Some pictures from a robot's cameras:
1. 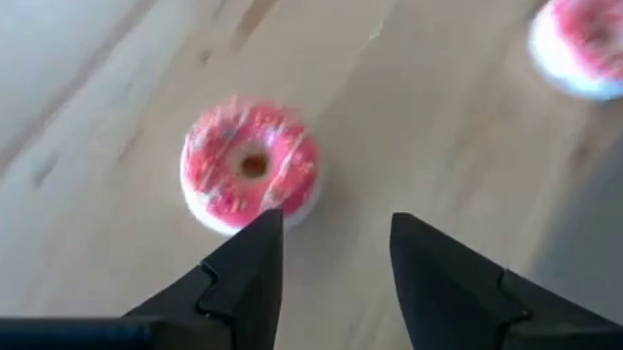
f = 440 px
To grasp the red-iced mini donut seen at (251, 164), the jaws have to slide left.
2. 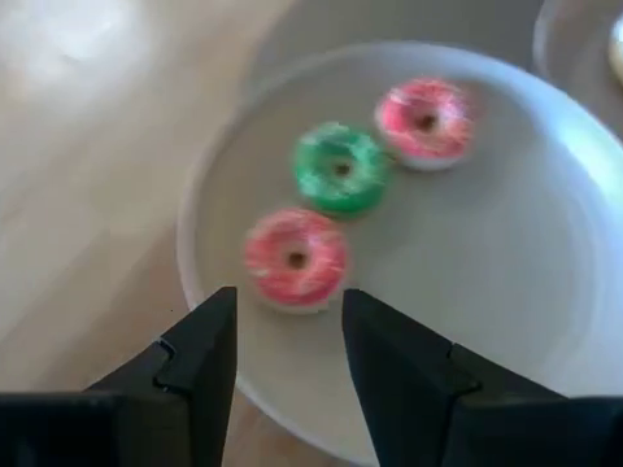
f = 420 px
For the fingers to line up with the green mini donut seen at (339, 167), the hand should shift 0.030 m to the right.
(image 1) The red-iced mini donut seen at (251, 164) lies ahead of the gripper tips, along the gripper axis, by 0.046 m.
